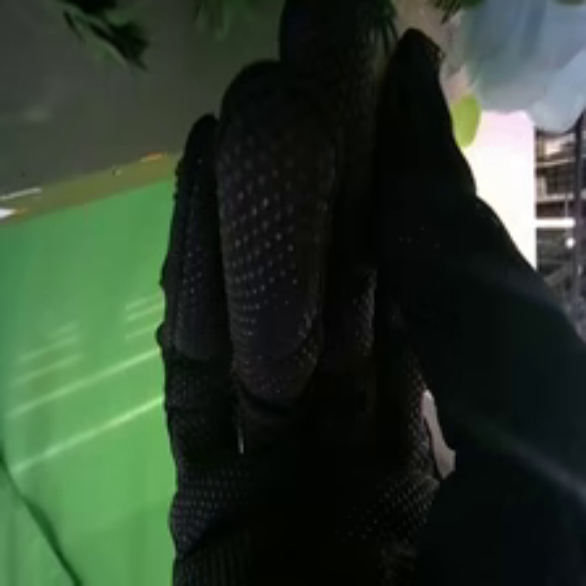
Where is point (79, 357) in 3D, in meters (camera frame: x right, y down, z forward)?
(-0.802, 0.137, 1.087)

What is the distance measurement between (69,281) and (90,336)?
0.131m

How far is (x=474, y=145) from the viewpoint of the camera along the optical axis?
2.562m

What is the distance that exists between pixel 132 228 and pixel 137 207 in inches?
1.92

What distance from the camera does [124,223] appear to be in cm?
109.5

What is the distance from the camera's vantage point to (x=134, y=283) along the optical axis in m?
1.132

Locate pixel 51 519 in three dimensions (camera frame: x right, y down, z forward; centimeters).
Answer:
(-92.9, 48.7, 111.2)

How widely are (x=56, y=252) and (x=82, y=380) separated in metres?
0.278

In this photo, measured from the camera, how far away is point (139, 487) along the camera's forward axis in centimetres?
121.0

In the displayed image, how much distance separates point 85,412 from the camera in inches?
43.88

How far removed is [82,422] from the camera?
1.115 metres

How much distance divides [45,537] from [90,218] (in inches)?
27.84

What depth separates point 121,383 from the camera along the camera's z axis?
115.1cm

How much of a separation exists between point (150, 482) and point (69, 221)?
64.6 cm

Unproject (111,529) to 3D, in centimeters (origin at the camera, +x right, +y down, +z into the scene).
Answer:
(-75.0, 54.5, 118.9)

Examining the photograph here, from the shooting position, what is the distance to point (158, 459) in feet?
4.018

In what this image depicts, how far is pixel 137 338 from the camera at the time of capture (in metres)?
1.154

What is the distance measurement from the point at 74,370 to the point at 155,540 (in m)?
0.511
